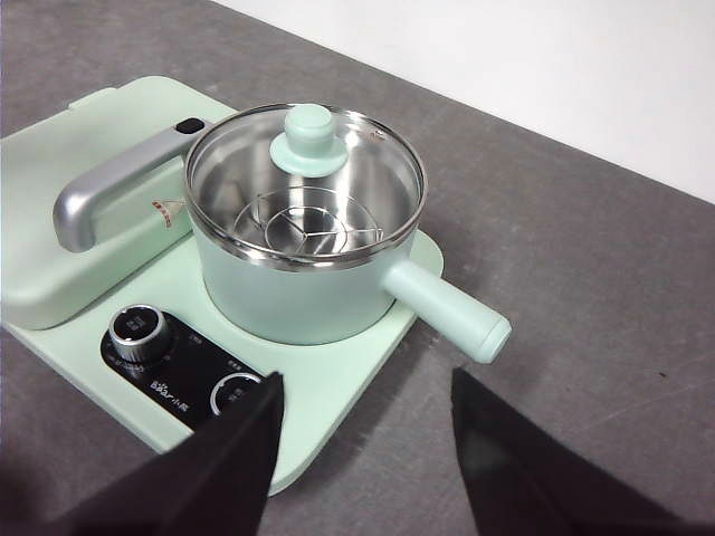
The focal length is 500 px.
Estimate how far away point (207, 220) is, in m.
0.291
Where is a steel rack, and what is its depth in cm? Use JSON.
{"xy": [308, 225], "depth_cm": 37.5}
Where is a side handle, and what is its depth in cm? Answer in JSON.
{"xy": [446, 308], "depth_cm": 30.7}
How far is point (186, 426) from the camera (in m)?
0.298
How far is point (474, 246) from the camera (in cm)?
50.5
